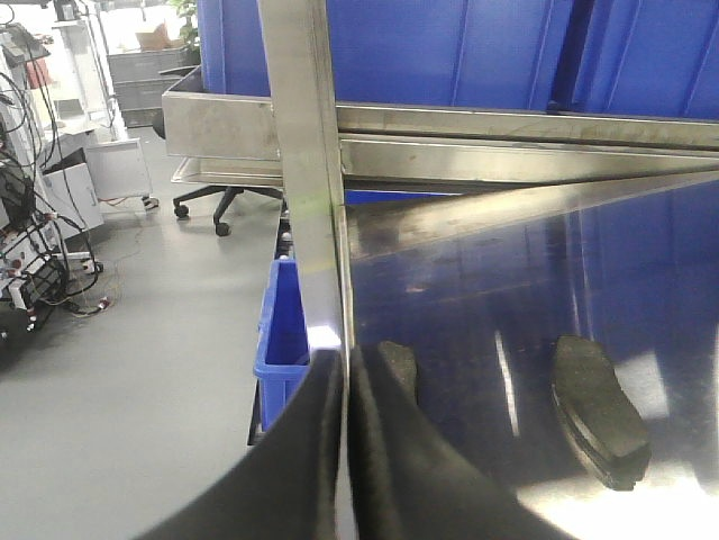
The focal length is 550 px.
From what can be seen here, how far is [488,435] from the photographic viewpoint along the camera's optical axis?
0.975ft

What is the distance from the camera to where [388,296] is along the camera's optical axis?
1.437 ft

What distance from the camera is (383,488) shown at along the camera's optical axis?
70 millimetres

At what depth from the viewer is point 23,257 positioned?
71.55 inches

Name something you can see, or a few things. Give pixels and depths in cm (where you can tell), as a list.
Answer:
- table (478,293): 42.9 cm
- office chair (228,199)

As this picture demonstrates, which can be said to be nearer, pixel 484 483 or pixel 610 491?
pixel 484 483

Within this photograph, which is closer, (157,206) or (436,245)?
(436,245)

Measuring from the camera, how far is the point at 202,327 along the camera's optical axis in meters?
1.89

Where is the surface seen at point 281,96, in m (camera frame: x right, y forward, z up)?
(-0.066, 0.559, 0.151)

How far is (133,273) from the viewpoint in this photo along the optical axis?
231.5 cm

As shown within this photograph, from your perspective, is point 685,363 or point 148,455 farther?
point 148,455

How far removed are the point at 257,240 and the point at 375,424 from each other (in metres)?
2.46

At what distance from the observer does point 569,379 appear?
1.052 ft

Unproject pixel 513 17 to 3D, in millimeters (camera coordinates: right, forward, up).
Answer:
(200, 667, 274)

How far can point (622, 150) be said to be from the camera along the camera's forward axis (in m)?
0.63

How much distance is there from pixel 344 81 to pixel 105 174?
2.35 meters

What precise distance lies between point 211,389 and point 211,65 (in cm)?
113.3

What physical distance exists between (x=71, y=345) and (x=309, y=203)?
1.57 meters
